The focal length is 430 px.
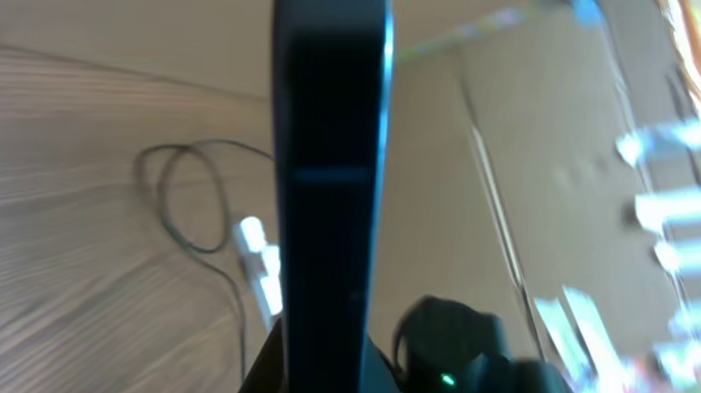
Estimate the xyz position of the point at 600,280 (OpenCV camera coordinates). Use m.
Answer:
(0.571, 0.191, 0.998)

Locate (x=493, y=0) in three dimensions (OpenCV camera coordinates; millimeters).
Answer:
(285, -393, 853)

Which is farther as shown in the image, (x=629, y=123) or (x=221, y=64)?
(x=629, y=123)

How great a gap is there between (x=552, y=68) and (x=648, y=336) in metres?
0.643

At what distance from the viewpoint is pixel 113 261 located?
475 mm

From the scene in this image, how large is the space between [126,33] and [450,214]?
79.9cm

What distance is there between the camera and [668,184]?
93.9 centimetres

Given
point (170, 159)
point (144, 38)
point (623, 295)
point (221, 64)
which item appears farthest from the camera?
point (623, 295)

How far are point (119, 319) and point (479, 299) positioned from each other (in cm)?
83.9

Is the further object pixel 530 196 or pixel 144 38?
pixel 530 196

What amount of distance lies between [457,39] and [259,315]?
29.37 inches

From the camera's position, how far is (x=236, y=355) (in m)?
0.643

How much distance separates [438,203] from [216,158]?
55.7cm

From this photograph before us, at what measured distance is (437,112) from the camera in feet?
3.365

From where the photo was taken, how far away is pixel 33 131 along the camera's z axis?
16.68 inches

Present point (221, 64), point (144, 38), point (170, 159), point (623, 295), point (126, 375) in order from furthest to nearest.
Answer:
1. point (623, 295)
2. point (221, 64)
3. point (170, 159)
4. point (144, 38)
5. point (126, 375)

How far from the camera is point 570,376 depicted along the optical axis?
1.046 meters

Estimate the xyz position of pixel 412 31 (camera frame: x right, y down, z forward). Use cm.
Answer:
(12.6, -33.8, 87.0)

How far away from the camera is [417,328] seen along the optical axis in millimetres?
295

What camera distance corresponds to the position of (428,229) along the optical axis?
106.7 cm

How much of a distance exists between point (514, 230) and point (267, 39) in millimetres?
711

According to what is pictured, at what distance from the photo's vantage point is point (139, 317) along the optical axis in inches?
19.32

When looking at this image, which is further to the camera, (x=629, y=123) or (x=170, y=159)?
(x=629, y=123)
